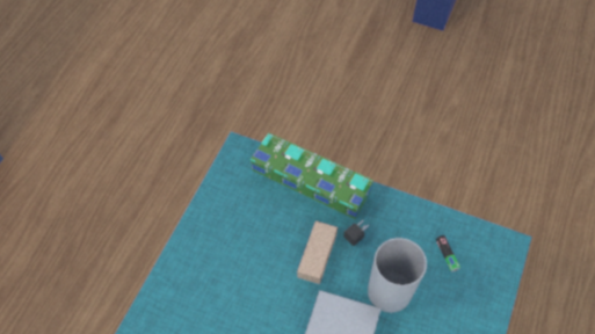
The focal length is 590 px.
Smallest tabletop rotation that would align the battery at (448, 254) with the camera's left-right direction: 72 deg
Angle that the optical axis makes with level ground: 58 deg
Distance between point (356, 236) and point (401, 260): 9.6 cm
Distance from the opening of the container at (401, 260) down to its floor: 12.9 cm
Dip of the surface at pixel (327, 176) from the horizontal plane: 0 deg
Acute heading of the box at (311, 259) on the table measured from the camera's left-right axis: 71 deg
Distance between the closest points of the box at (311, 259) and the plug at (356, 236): 1.3 cm
